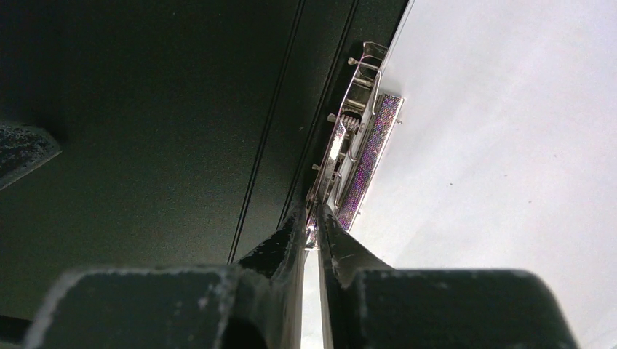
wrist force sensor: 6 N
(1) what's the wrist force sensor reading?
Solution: 6 N
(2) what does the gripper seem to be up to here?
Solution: handling the clip on a binder
(3) For alignment with the metal spine clip located at (356, 137), would you move the gripper left or right?
Solution: Measured against the claw, the metal spine clip located at (356, 137) lies right.
(4) Work out how far left or right the white sheet located at (510, 145) is from the claw.
Solution: Measured left/right from the fingertips, the white sheet located at (510, 145) sits 3.7 inches to the right.
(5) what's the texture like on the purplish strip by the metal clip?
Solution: speckled and sparkly
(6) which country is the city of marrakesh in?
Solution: marrakesh is in morocco.
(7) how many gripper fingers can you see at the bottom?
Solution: two
